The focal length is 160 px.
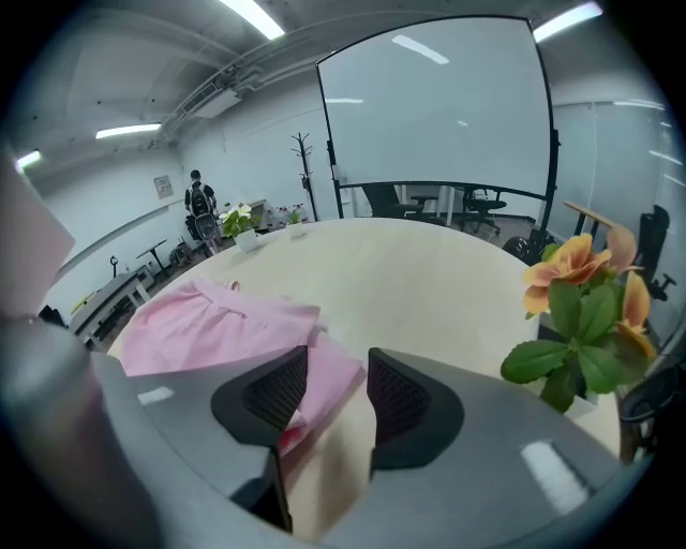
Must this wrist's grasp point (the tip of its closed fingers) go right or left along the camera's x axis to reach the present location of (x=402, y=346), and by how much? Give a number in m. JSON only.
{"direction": "right", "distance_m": 0.075}

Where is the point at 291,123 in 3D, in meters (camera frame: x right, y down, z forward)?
(-0.870, -2.606, 2.250)

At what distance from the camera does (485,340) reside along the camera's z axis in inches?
5.41

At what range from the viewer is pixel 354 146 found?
0.834 metres

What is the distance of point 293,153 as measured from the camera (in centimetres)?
251.9

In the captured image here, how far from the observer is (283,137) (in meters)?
2.398

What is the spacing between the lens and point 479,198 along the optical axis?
192.4cm

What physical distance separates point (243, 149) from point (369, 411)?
13.487ft

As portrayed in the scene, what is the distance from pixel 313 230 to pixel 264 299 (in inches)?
15.00

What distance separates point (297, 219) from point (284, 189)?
114.66 inches

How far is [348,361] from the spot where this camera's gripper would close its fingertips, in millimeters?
61

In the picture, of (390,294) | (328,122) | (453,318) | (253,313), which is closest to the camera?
(453,318)

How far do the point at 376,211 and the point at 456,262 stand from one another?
1066 mm

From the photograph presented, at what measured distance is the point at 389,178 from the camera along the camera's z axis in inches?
32.73

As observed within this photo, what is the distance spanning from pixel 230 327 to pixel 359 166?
3.398 ft

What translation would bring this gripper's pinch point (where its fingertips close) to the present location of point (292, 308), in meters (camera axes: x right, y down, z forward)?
(-0.056, -0.002, 0.101)

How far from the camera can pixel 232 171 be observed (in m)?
2.858

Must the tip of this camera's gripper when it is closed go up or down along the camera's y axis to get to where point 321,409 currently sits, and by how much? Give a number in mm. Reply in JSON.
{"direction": "down", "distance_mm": 70}

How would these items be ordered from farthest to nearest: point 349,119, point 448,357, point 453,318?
point 349,119, point 453,318, point 448,357

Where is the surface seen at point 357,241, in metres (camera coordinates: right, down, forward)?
(0.046, -0.074, 0.420)

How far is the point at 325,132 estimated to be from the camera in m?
2.254

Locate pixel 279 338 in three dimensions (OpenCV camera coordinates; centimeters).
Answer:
(-6.5, 7.4, 16.0)

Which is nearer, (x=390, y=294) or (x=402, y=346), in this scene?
(x=402, y=346)

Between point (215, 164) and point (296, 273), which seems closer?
point (296, 273)

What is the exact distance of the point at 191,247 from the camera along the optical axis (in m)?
3.410

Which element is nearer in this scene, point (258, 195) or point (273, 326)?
point (273, 326)

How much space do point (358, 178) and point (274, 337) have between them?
103.2 cm
